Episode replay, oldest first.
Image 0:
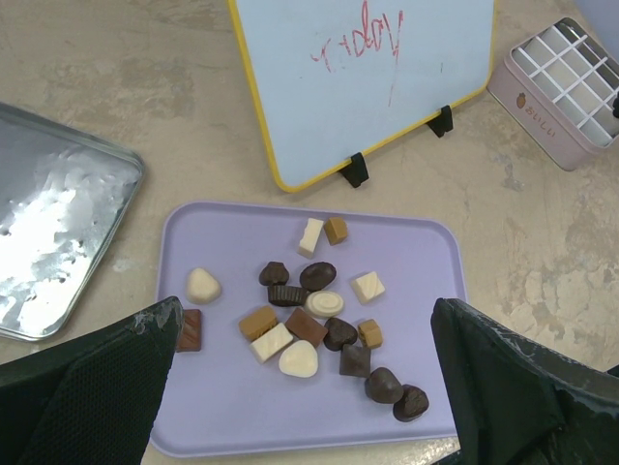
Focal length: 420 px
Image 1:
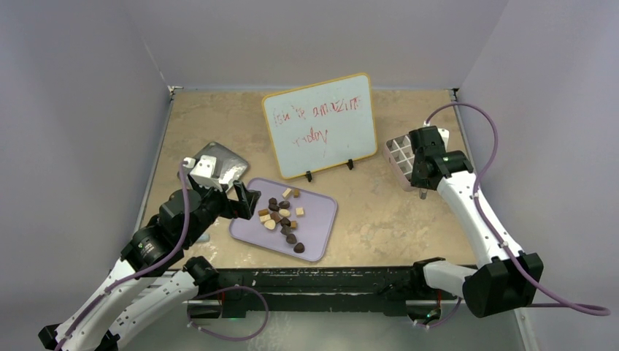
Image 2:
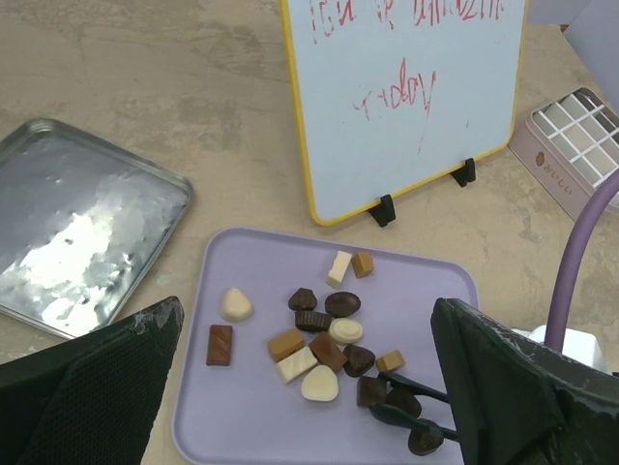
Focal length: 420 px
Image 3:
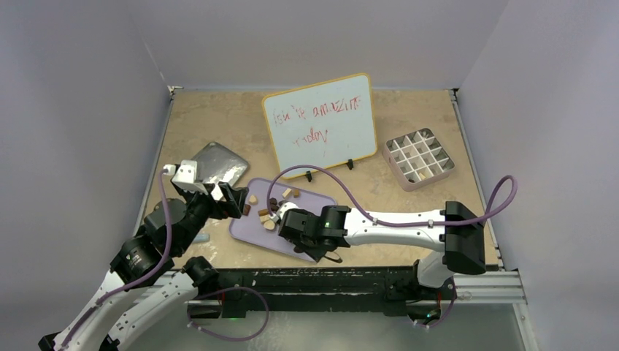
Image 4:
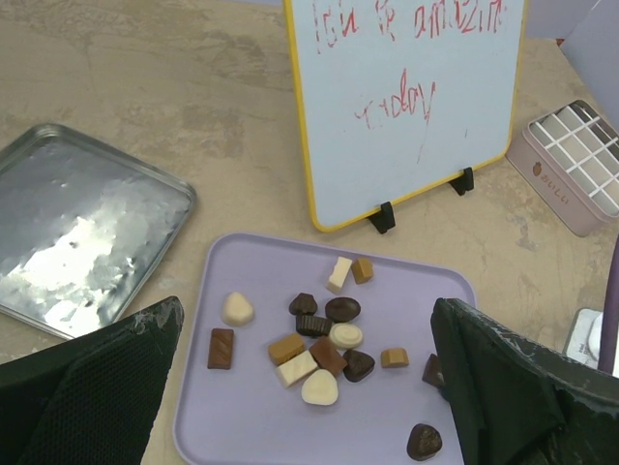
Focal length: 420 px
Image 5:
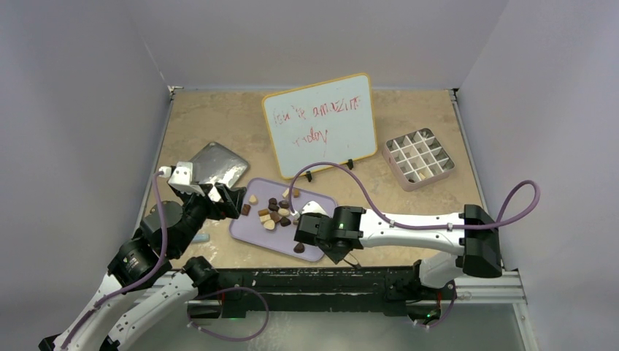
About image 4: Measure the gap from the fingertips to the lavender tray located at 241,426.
approx. 10.4 inches
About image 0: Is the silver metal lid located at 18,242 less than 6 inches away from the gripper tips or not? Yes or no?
no
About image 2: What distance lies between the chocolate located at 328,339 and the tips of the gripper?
approx. 10.1 inches
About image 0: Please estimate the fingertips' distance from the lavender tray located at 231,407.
approx. 9.6 inches
